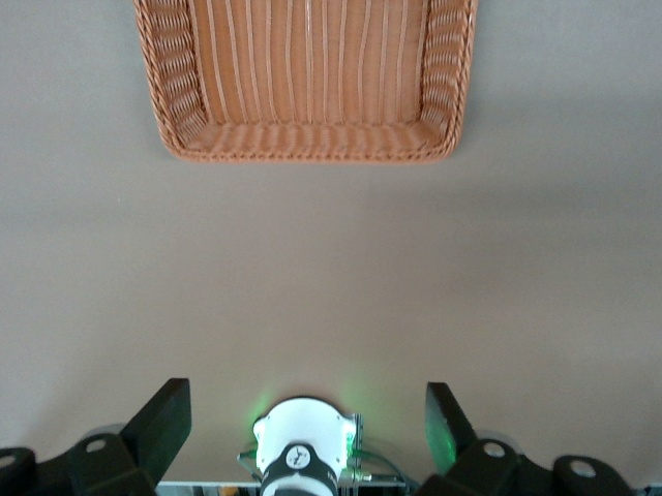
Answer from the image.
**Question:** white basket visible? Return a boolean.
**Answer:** false

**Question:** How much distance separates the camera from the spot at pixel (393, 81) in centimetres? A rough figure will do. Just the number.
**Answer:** 48

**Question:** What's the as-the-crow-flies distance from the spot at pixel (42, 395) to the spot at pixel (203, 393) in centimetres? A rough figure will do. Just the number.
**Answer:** 29

